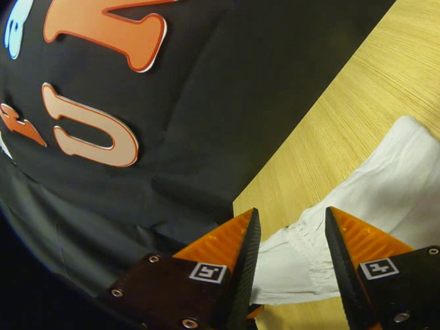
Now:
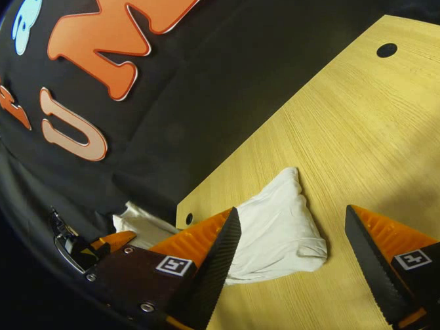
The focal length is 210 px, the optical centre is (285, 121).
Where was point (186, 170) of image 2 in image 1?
[245, 158]
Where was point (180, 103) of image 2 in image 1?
[231, 62]
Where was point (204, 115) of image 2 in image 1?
[266, 76]
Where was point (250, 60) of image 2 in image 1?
out of view
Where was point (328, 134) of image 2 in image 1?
out of view
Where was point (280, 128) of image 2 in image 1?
[367, 82]
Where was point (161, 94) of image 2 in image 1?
[204, 53]
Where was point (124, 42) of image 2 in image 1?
out of view
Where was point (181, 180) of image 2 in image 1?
[239, 171]
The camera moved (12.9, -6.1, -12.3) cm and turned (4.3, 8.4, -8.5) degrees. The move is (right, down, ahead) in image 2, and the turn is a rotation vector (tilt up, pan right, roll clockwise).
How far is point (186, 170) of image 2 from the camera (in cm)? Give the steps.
Match in image 1: (245, 158)
Lens distortion: too large to triangulate
Depth by eye ≈ 61.8 cm
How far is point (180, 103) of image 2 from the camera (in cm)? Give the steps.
Match in image 1: (231, 62)
Lens distortion: too large to triangulate
Depth by eye ≈ 47.5 cm
